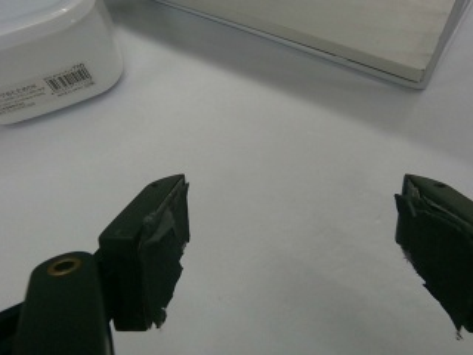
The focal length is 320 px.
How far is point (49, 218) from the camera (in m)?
0.185
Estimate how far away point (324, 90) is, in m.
0.220
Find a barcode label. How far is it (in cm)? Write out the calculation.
Position in the image: (76, 77)
Opposite edges: (51, 87), (88, 72)
Apparent size = sqrt((88 - 51)**2 + (87 - 72)**2) = 40 px
Actual size ~ 2.5 cm
Distance from the camera = focal length * actual size / apparent size = 320 * 2.5 / 40 = 20.0 cm
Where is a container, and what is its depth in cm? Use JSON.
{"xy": [39, 58], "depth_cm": 19.1}
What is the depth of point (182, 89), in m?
0.232
